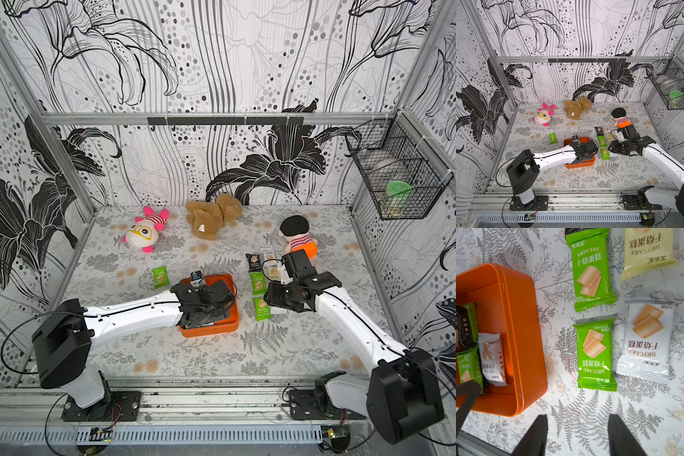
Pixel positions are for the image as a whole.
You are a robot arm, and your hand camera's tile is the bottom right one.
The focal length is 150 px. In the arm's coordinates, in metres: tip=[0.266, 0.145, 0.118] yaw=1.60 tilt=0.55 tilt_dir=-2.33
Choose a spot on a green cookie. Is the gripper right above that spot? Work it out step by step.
Green cookie: pixel (596, 352)
Spot straight below the gripper: (607, 378)
Gap right in the picture ≈ -0.014 m
Gap up in the picture ≈ 0.028 m
Picture right, in the arm's axes = (cos(yaw), sin(yaw)) = (cos(1.60), sin(1.60)) = (-0.029, 1.000)
Picture up, in the arm's axes = (-sin(yaw), cos(yaw)) = (-1.000, -0.029)
Move = gap right × picture right + gap up × picture up = -0.014 × (-0.029, 1.000) + 0.028 × (-1.000, -0.029) = (-0.028, -0.015) m
Goal = tip + move = (0.266, 0.145) + (-0.028, -0.015) = (0.238, 0.130) m
Length of the move = √((-0.028)² + (-0.015)²) = 0.032 m
Lined up (within 0.02 m)? 0.032 ≥ 0.02, so no
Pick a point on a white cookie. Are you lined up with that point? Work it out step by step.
White cookie: pixel (646, 339)
Spot straight below the gripper: (607, 378)
Gap right in the picture ≈ 0.039 m
Gap up in the picture ≈ 0.046 m
Picture right, in the arm's axes = (cos(yaw), sin(yaw)) = (cos(1.60), sin(1.60)) = (-0.029, 1.000)
Picture up, in the arm's axes = (-sin(yaw), cos(yaw)) = (-1.000, -0.029)
Move = gap right × picture right + gap up × picture up = 0.039 × (-0.029, 1.000) + 0.046 × (-1.000, -0.029) = (-0.047, 0.038) m
Goal = tip + move = (0.266, 0.145) + (-0.047, 0.038) = (0.219, 0.183) m
Length of the move = √((-0.047)² + 0.038²) = 0.060 m
Lined up (within 0.02 m)? 0.060 ≥ 0.02, so no
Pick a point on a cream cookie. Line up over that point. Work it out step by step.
Cream cookie: pixel (648, 241)
Spot straight below the gripper: (607, 378)
Gap right in the picture ≈ 0.038 m
Gap up in the picture ≈ 0.136 m
Picture right, in the arm's axes = (cos(yaw), sin(yaw)) = (cos(1.60), sin(1.60)) = (-0.029, 1.000)
Picture up, in the arm's axes = (-sin(yaw), cos(yaw)) = (-1.000, -0.029)
Move = gap right × picture right + gap up × picture up = 0.038 × (-0.029, 1.000) + 0.136 × (-1.000, -0.029) = (-0.137, 0.034) m
Goal = tip + move = (0.266, 0.145) + (-0.137, 0.034) = (0.129, 0.179) m
Length of the move = √((-0.137)² + 0.034²) = 0.141 m
Lined up to begin with (within 0.02 m)? 0.141 ≥ 0.02, so no
